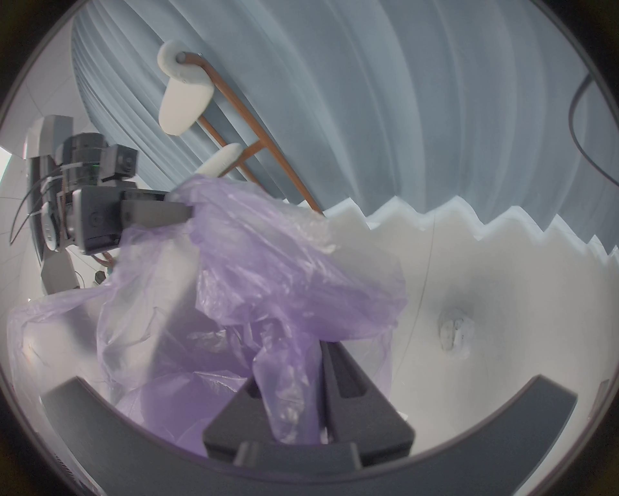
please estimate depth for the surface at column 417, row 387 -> 254 millimetres
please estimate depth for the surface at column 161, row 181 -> 1412 millimetres
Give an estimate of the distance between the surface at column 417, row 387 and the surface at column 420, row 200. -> 478 millimetres
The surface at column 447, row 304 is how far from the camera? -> 323 millimetres
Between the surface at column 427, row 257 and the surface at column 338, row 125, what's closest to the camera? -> the surface at column 338, row 125
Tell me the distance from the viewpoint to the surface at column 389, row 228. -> 533 millimetres
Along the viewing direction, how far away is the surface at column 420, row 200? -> 420 millimetres
